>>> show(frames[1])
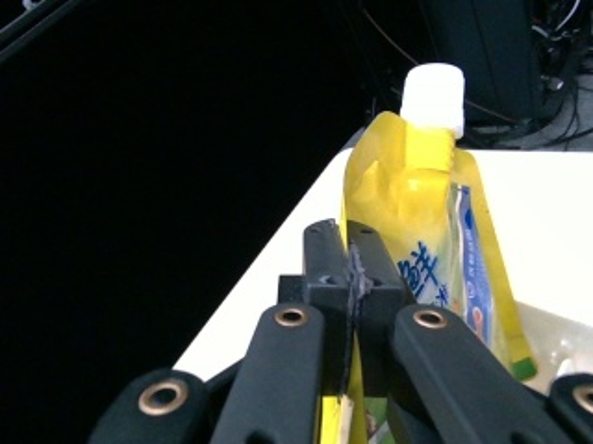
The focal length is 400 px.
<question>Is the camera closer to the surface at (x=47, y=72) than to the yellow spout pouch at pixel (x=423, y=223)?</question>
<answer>No</answer>
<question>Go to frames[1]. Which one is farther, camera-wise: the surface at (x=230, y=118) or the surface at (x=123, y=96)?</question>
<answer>surface at (x=230, y=118)</answer>
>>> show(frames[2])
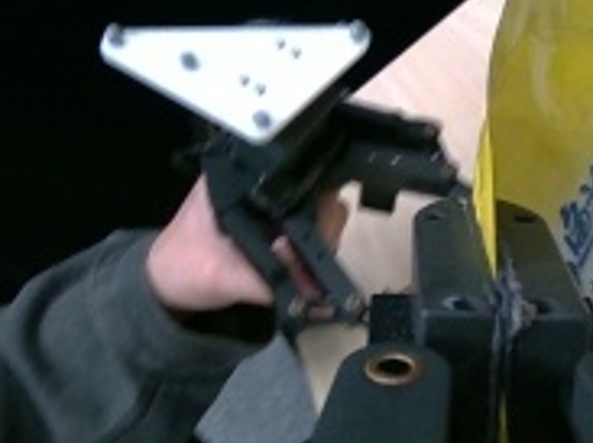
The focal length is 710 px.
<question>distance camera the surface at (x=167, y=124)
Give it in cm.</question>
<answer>115.0</answer>
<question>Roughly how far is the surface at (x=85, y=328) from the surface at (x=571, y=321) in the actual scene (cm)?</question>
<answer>38.6</answer>
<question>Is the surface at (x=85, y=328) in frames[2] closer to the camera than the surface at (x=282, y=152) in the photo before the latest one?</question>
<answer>Yes</answer>
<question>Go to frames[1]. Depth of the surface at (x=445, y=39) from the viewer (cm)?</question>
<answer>123.1</answer>
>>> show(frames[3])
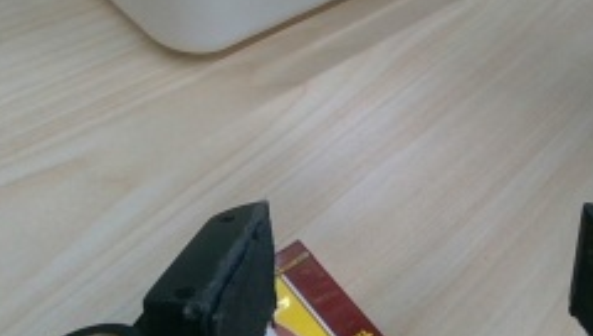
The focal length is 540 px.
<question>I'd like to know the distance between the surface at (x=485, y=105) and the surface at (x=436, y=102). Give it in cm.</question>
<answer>2.4</answer>
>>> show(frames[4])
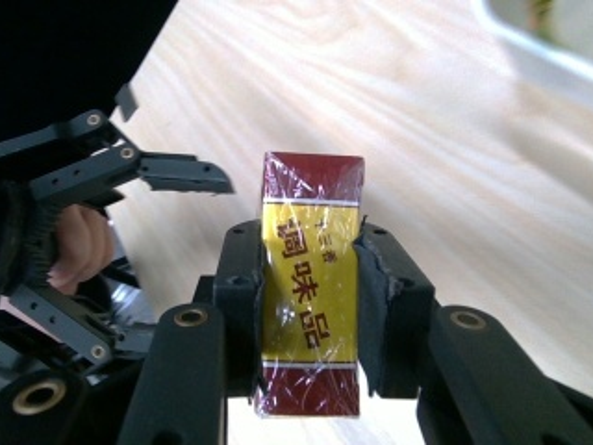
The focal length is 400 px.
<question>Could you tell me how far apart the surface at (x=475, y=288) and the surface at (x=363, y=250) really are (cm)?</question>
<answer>11.4</answer>
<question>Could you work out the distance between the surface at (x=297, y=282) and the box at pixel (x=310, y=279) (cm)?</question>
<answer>0.3</answer>
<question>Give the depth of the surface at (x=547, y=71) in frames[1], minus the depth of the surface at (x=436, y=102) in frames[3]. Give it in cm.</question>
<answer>102.2</answer>
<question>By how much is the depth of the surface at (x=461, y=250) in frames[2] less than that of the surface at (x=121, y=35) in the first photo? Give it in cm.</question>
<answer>76.4</answer>
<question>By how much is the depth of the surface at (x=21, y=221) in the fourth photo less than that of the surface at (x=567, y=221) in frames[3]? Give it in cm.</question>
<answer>3.7</answer>
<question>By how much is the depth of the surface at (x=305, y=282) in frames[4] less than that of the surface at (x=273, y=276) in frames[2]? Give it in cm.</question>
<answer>19.2</answer>
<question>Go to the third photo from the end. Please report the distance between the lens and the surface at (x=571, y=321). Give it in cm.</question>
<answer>7.5</answer>
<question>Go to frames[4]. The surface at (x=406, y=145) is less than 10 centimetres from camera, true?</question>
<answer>No</answer>
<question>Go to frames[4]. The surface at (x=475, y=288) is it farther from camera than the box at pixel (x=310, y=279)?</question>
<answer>Yes</answer>
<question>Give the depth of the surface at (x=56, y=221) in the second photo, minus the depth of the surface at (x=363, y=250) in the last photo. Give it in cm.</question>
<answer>111.8</answer>
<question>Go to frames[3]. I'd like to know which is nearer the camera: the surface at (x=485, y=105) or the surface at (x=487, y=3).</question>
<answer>surface at (x=485, y=105)</answer>
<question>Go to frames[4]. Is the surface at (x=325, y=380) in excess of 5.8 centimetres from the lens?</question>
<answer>Yes</answer>
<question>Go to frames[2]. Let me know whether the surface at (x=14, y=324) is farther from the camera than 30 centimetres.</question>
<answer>Yes</answer>
